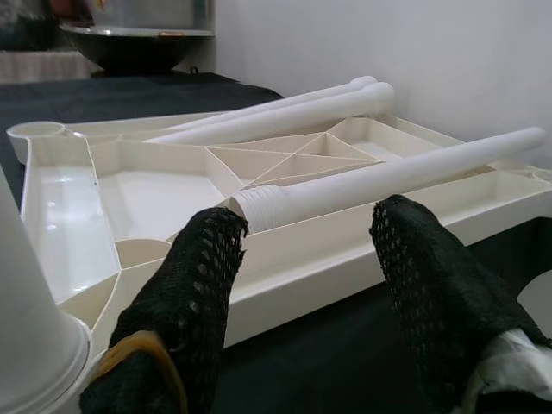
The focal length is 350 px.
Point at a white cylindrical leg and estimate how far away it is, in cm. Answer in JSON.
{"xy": [373, 99], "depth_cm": 50.5}
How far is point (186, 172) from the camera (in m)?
0.369
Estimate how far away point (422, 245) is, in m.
0.072
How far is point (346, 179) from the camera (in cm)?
26.7
